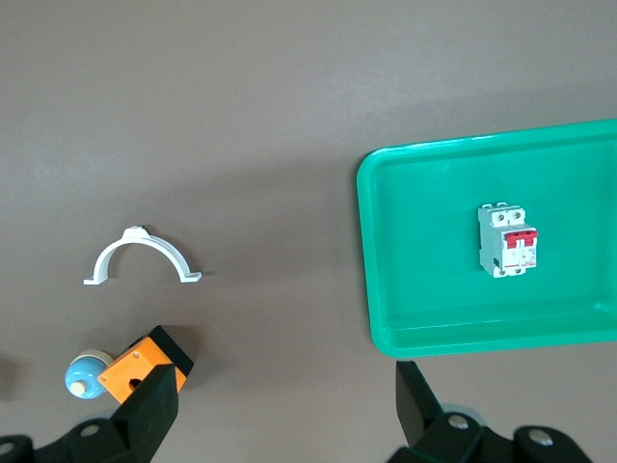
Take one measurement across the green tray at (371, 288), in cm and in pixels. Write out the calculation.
Real size ~ 26.2 cm
Edge pixels: (484, 135), (503, 349)
Apparent size = sqrt((503 - 484)**2 + (349 - 135)**2) = 215 px
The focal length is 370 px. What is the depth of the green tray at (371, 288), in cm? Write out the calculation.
Depth = focal length * real size / apparent size = 370 * 26.2 / 215 = 45.1 cm
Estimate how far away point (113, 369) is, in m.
0.46
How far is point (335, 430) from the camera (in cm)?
54.1
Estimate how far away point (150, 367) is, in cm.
45.5
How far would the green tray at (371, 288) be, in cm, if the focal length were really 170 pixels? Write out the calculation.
Depth = focal length * real size / apparent size = 170 * 26.2 / 215 = 20.7 cm
